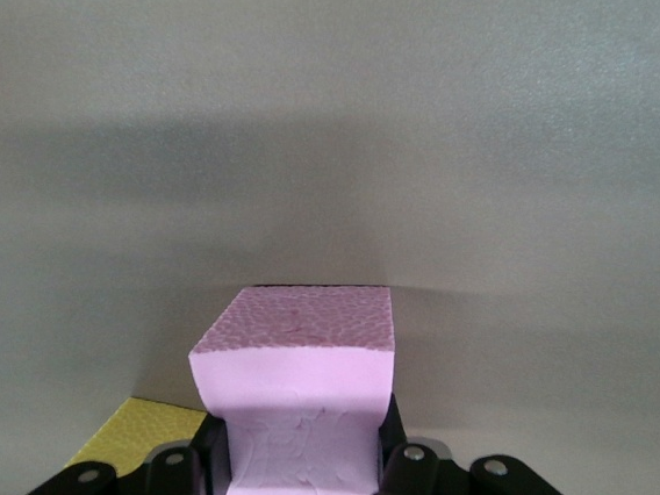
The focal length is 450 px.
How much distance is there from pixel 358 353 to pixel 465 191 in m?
0.080

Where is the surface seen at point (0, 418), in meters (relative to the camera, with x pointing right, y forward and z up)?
(-0.170, 0.232, -0.089)

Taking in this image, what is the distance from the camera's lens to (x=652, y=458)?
0.186 meters

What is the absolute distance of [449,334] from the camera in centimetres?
18.3

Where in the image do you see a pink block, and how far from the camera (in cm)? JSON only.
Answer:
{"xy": [298, 418], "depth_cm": 12.8}

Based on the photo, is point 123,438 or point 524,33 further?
point 123,438

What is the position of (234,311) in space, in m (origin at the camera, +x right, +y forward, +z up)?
(-0.033, 0.155, -0.022)

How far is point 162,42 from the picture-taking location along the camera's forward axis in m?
0.168

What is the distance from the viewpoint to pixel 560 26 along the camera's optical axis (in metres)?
0.148

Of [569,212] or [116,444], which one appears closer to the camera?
[569,212]

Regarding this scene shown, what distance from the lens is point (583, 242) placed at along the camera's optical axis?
0.543 feet

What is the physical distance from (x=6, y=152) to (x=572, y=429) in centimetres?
26.6

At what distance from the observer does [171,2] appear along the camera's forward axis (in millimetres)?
163

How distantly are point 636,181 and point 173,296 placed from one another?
18.7cm

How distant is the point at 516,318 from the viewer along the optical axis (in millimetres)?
177

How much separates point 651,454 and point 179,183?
0.227 meters

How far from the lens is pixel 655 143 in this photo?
0.153 meters
